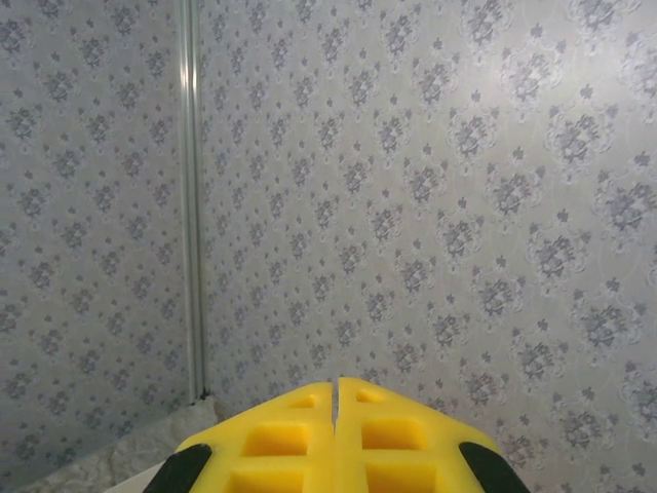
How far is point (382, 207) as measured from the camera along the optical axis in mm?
591

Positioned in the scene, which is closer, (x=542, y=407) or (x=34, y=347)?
(x=542, y=407)

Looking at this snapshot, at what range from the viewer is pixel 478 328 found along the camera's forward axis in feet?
1.713

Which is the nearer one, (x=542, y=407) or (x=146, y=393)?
(x=542, y=407)

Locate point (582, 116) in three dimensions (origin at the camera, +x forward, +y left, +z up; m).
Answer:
(0.414, -0.264, 0.136)

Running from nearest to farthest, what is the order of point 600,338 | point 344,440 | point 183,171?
1. point 344,440
2. point 600,338
3. point 183,171

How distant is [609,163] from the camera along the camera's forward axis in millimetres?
405

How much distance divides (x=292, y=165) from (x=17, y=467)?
75.0 centimetres

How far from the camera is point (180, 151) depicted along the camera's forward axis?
0.857 metres

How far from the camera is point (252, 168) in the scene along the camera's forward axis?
770 mm

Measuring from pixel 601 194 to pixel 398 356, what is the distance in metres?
0.347

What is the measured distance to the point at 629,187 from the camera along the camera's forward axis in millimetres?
397

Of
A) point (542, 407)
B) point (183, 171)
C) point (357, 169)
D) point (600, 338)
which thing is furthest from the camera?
point (183, 171)

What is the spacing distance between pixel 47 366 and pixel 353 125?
0.707m

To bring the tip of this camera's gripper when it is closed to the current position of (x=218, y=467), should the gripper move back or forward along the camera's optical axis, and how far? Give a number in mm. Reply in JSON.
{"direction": "back", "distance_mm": 35}

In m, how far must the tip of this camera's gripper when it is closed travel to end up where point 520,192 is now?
0.443

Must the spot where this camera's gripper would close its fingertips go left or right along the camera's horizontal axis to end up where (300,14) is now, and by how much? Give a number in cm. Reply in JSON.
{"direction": "left", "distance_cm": 4.9}

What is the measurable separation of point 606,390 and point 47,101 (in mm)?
907

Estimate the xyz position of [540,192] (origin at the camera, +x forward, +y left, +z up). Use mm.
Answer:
(451, -238, 62)

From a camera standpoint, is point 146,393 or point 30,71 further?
point 146,393

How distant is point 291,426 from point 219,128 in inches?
32.47

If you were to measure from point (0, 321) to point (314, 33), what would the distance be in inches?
27.88

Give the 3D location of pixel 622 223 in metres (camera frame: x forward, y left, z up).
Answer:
(0.405, -0.299, 0.024)

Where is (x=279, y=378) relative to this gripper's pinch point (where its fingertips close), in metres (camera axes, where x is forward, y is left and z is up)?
(0.719, 0.103, -0.231)

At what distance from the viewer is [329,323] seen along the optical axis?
69.7 centimetres

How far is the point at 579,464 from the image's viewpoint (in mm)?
466

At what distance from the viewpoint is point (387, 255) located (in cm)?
59.8
